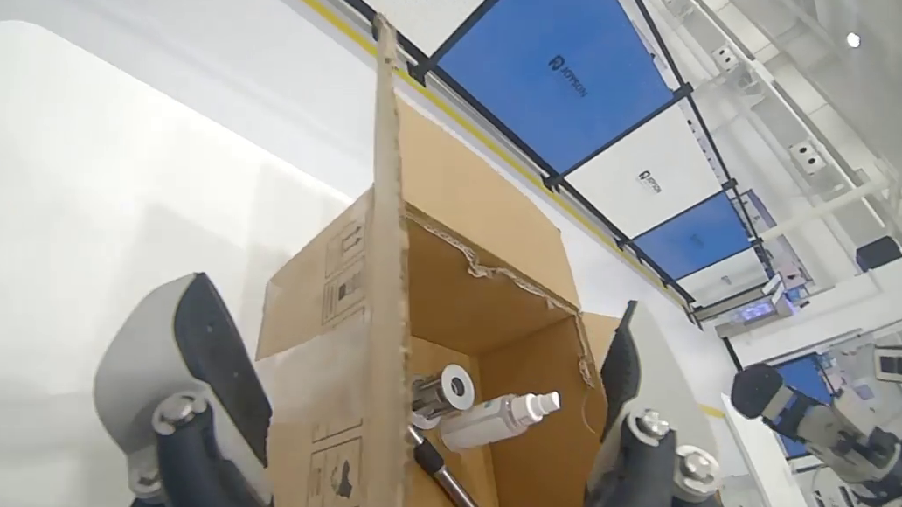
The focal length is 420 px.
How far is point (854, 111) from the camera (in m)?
4.611
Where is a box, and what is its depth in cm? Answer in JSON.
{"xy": [442, 267], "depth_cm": 37.7}
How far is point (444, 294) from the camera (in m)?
0.415
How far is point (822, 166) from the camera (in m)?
4.695
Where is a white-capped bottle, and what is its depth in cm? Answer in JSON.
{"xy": [501, 418], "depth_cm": 39.7}
